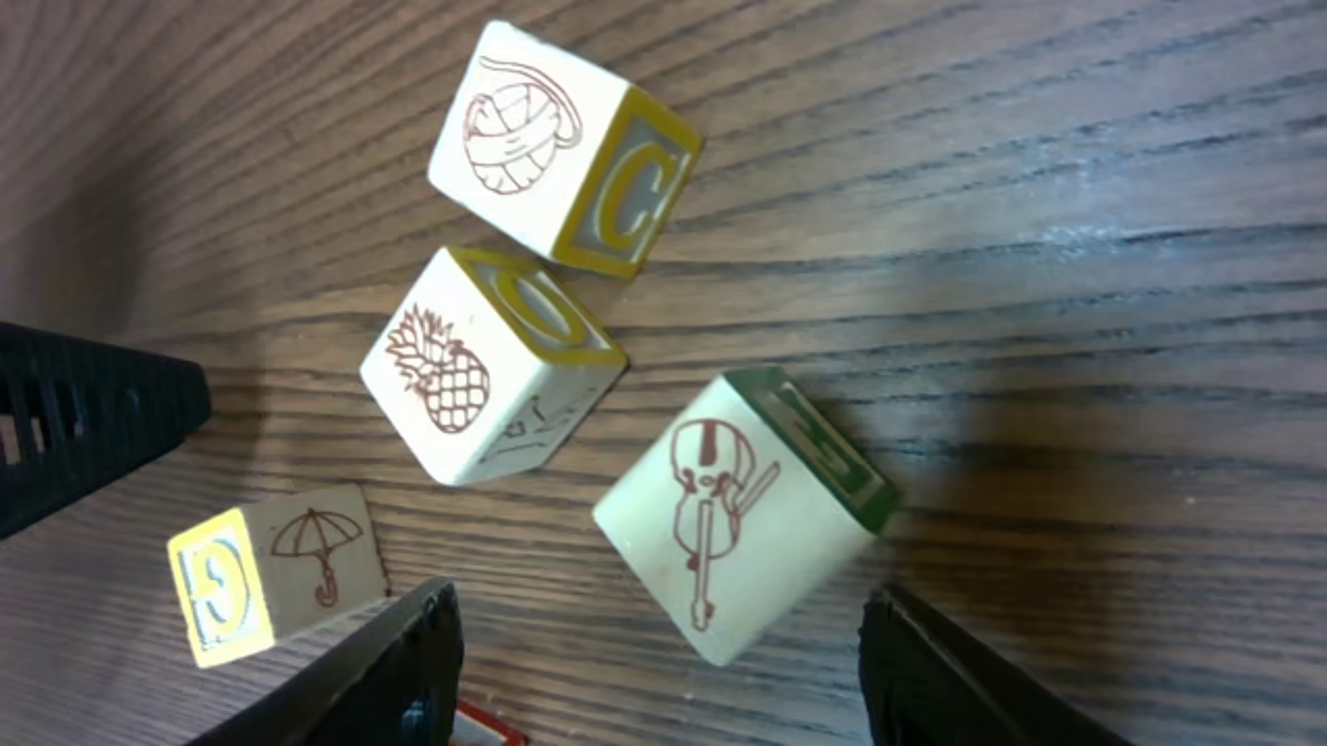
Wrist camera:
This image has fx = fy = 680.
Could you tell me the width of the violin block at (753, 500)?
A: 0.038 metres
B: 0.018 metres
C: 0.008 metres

A

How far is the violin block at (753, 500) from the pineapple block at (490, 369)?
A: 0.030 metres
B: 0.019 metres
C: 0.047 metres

C

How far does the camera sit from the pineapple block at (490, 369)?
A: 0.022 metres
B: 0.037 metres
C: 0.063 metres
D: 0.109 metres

D

